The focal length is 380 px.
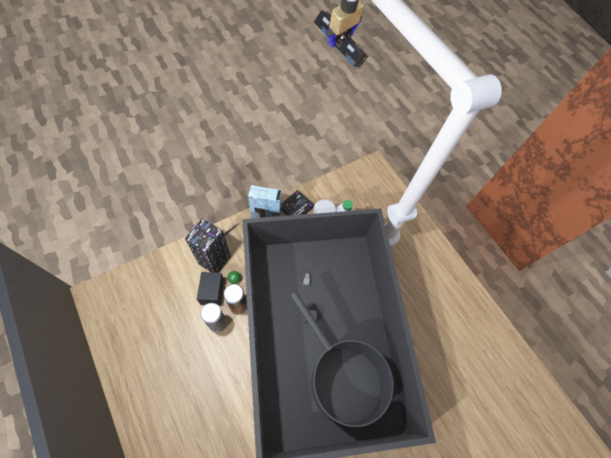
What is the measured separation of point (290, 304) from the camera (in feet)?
3.738

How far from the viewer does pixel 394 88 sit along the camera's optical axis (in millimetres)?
2575

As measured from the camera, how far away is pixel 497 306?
3.882 feet

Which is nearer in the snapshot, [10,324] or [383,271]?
[10,324]

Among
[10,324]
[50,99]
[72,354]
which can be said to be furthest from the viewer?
[50,99]

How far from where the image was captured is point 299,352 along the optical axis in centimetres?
108.2

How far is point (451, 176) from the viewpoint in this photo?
228.9 cm

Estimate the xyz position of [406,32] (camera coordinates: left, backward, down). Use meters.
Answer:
(-0.209, -0.792, -0.406)

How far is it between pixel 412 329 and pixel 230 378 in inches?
21.35

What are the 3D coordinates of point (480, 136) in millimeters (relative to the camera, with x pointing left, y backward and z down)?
(-1117, -2442, -592)

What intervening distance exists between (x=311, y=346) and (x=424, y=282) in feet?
1.345

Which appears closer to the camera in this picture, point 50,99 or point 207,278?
point 207,278

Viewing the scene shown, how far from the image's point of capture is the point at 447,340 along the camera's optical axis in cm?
112.7

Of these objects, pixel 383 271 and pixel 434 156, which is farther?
pixel 383 271

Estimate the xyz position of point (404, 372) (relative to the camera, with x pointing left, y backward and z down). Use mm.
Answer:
(-256, -990, 372)

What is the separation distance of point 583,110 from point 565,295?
1.046 m

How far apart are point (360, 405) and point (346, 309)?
0.263 m

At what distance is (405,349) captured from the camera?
0.970m

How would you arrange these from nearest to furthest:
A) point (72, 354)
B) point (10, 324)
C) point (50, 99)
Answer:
point (10, 324)
point (72, 354)
point (50, 99)

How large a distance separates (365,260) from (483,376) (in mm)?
468

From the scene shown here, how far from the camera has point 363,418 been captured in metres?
1.016

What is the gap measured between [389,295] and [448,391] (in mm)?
317

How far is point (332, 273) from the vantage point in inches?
46.89
